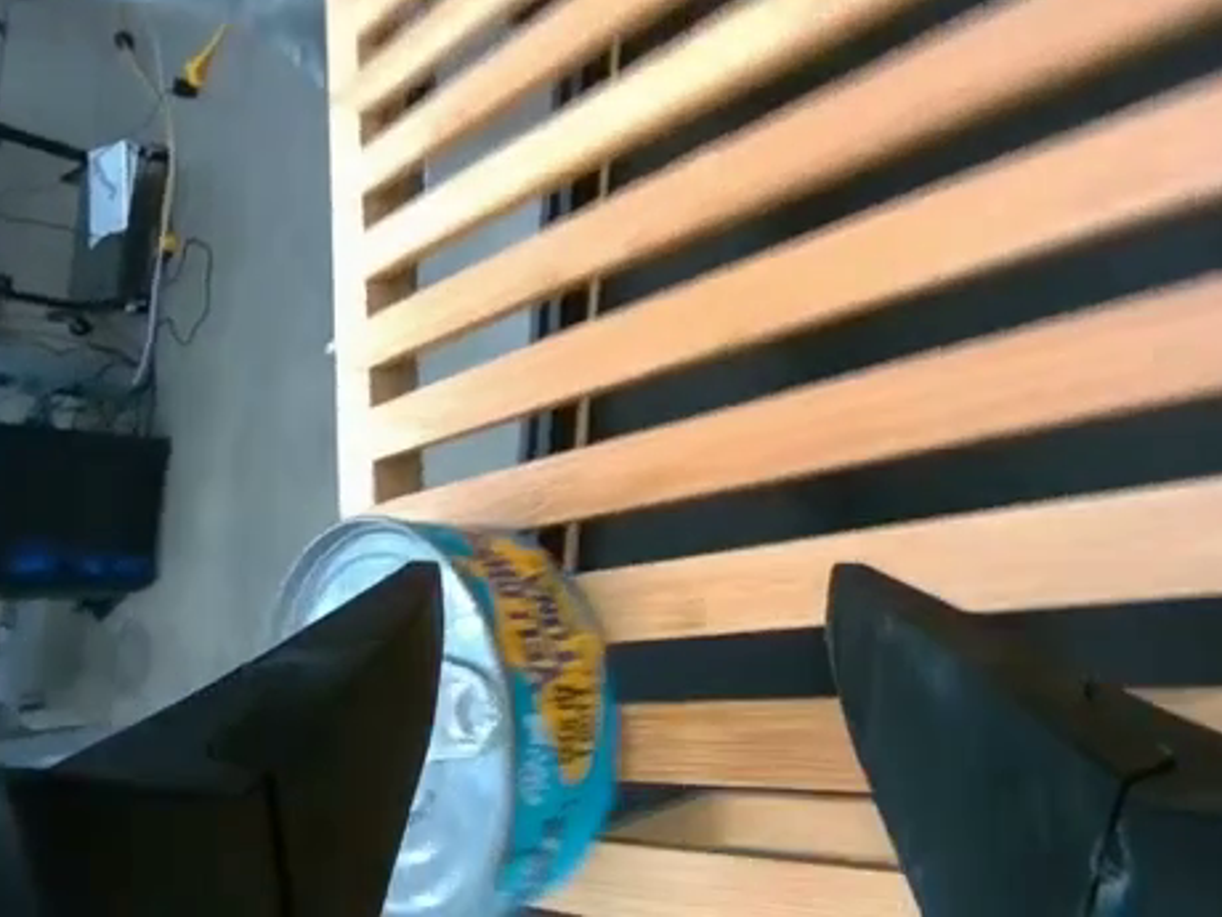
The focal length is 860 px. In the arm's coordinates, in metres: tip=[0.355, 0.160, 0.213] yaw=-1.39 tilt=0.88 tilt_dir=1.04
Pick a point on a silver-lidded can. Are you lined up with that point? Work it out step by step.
Silver-lidded can: at (519, 769)
Where the gripper would land if lowered straight down: (832, 597)
Gap right in the image ≈ -0.046 m
Gap up in the image ≈ -0.031 m
Image right, in the arm's axes = (cos(yaw), sin(yaw)) = (cos(-1.39), sin(-1.39)) = (0.180, -0.984)
Image up, in the arm's axes = (-sin(yaw), cos(yaw)) = (0.984, 0.180)
Move = gap right × image right + gap up × image up = -0.046 × (0.180, -0.984) + (-0.031) × (0.984, 0.180) = (-0.039, 0.040) m
New position = tip + move = (0.355, 0.160) + (-0.039, 0.040) = (0.316, 0.200) m
Length of the move = √((-0.039)² + 0.040²) = 0.056 m
Lined up (within 0.02 m)? 0.056 ≥ 0.02, so no
